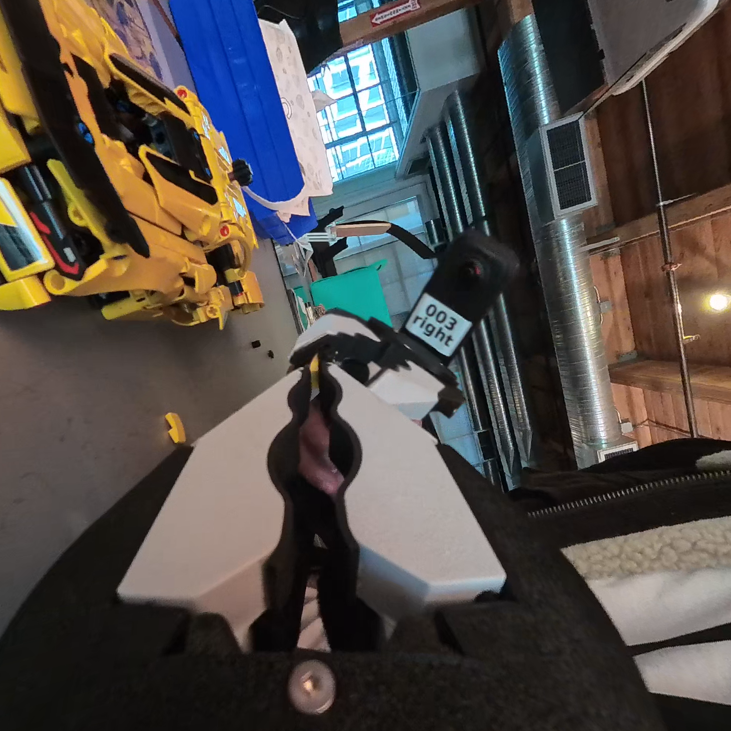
**Quick one: depth of point (138, 281)? Answer in cm. A rough figure will do.**
14cm

**Quick one: depth of point (711, 93)? Answer in cm. A rough figure will do.**
306cm

**Quick one: depth of point (322, 581)? Answer in cm. A rough figure will do.**
27cm

**Quick one: depth of point (519, 24)? Answer in cm. A rough figure will do.**
345cm

**Quick one: depth of point (466, 65)? Answer in cm. A rough figure will do.**
529cm

**Quick one: depth of point (560, 563)? Answer in cm. A rough figure will do.**
7cm

**Report the depth value at point (557, 560). Answer in cm. A rough figure will do.**
7cm

**distance point (560, 563) and point (138, 281)
Answer in cm. A rough figure will do.**
15cm

